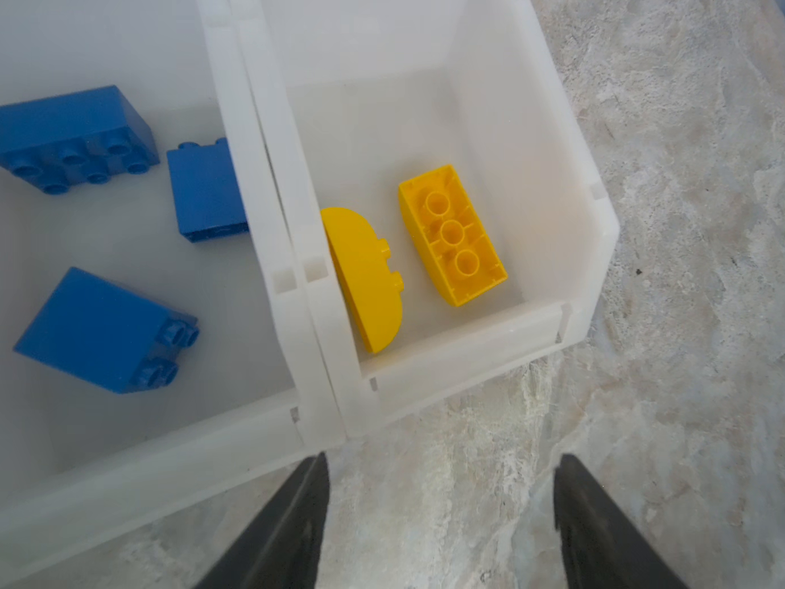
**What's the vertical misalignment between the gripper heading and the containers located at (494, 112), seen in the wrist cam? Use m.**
Up 0.060 m

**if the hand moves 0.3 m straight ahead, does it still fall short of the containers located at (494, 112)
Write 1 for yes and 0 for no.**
0

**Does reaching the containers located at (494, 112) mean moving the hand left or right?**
Right

